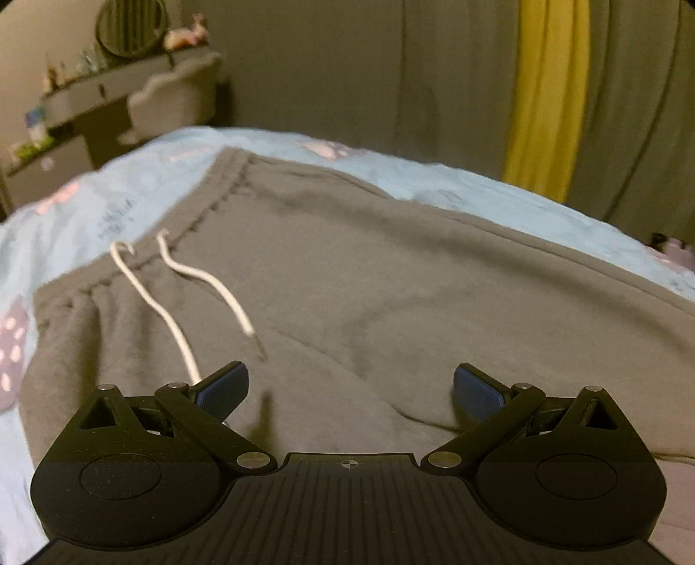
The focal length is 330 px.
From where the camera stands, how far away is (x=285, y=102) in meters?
1.240

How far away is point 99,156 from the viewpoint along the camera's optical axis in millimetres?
984

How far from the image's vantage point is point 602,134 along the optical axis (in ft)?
2.477

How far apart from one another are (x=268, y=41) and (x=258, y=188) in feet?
4.088

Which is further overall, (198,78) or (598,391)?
(198,78)

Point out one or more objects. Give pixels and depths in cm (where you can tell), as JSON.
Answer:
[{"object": "round mirror", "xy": [126, 31]}, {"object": "chair", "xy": [173, 99], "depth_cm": 96.5}, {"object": "yellow strip", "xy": [547, 96], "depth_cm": 74.6}, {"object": "waistband", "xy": [208, 195], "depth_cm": 30.3}, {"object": "light blue sheet", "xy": [130, 173], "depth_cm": 41.4}]

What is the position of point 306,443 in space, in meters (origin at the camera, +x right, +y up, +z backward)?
(-0.019, -0.074, -0.144)

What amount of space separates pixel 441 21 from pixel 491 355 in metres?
1.129

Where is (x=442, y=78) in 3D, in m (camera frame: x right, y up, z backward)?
(0.335, 0.723, -0.914)

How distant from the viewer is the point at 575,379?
0.528ft

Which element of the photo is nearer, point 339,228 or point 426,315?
point 426,315

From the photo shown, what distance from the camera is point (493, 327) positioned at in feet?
0.665

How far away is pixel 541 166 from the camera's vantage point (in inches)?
35.02

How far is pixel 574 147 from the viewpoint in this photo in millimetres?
787

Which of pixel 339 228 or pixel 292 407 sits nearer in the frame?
pixel 292 407

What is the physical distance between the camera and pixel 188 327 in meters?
0.193

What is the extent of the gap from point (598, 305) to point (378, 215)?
7.89 inches

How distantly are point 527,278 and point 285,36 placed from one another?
1369 mm
